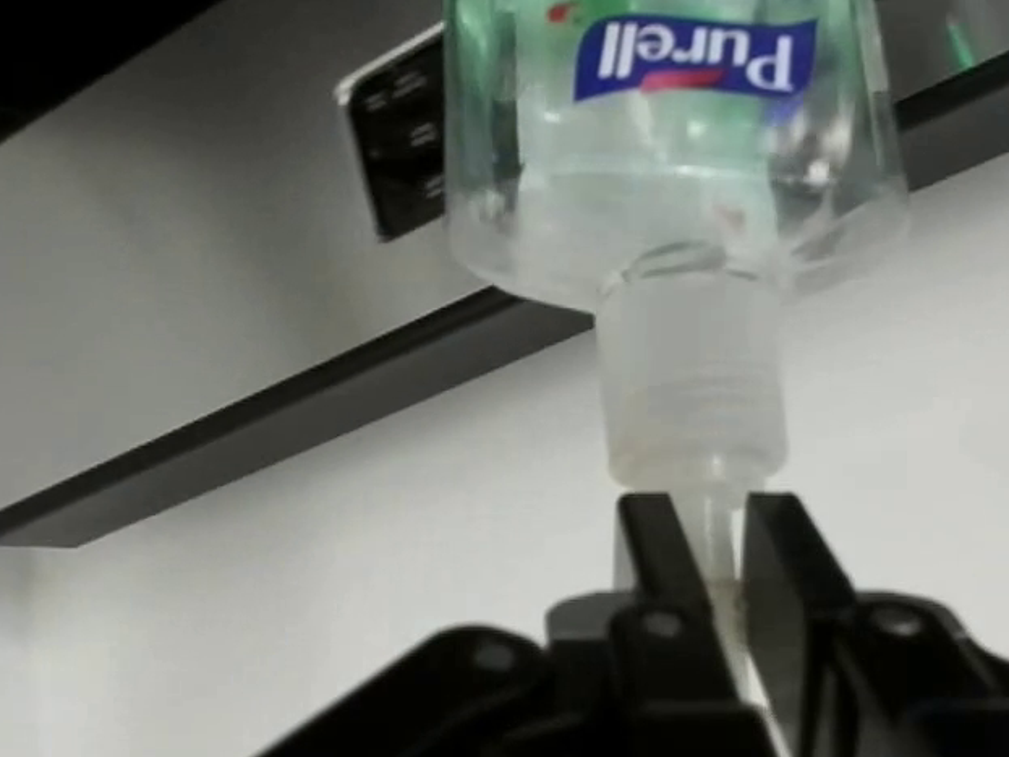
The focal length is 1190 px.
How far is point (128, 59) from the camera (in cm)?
56.1
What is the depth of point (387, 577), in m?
0.547
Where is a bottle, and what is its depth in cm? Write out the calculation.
Position in the image: (672, 149)
Endpoints: (451, 239), (891, 239)
Apparent size = 891 − 451 = 440 px
True size ≈ 7.1 cm
Depth = focal length × true size ÷ apparent size = 1190 × 7.1 ÷ 440 = 19.2 cm
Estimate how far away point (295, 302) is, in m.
0.459
